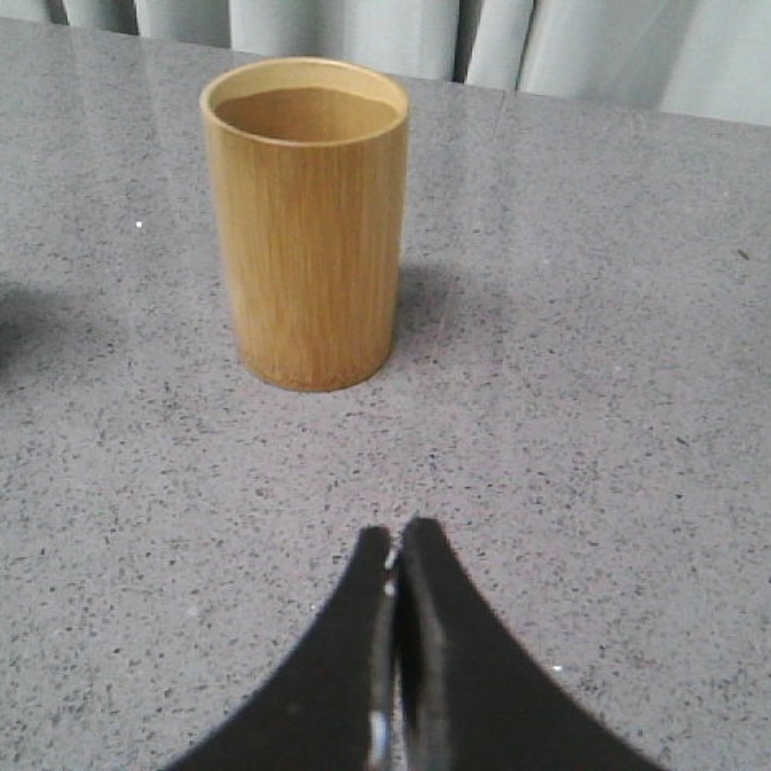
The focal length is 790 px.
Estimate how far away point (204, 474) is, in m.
0.337
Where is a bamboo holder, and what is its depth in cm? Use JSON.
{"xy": [269, 153], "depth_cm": 29.0}
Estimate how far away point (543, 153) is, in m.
0.567
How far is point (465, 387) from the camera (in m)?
0.385
